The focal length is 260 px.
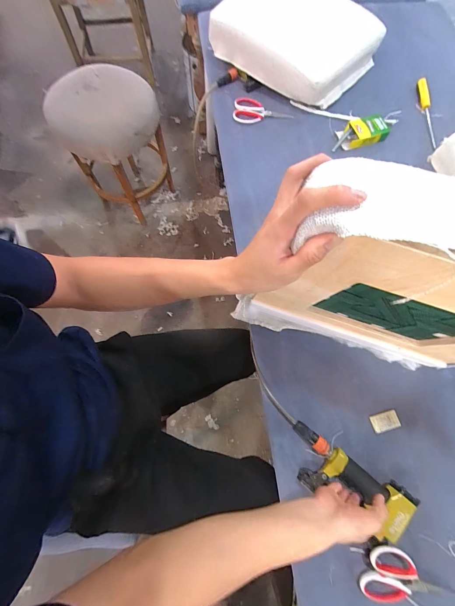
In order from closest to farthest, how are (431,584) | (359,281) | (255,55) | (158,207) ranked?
(359,281)
(431,584)
(255,55)
(158,207)

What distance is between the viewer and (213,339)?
63.8cm

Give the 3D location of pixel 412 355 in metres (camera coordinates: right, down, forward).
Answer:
(0.407, 0.115, 0.573)

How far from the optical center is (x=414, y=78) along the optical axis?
0.92 metres

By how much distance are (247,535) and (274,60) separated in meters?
1.14

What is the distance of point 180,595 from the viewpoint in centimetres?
31.3

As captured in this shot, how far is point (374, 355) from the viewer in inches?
24.41

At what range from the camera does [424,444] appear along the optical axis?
595 millimetres

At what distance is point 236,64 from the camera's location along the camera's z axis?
0.85m

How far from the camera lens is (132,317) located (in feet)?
4.57

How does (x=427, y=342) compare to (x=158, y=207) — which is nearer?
(x=427, y=342)

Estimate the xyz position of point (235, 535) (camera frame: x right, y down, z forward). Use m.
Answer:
(0.011, 0.326, 0.365)

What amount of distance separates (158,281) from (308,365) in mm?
420

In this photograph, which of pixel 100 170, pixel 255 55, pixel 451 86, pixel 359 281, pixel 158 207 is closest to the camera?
pixel 359 281

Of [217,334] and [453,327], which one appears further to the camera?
[217,334]

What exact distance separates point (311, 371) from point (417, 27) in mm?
1339

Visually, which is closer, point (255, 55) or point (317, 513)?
point (317, 513)

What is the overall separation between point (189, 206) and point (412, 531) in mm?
1667

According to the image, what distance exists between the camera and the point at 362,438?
1.865 ft

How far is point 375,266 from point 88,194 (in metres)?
1.84

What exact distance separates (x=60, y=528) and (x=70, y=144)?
1.33 meters

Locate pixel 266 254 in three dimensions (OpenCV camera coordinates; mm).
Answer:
(42, -52, 281)

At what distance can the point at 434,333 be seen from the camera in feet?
1.53
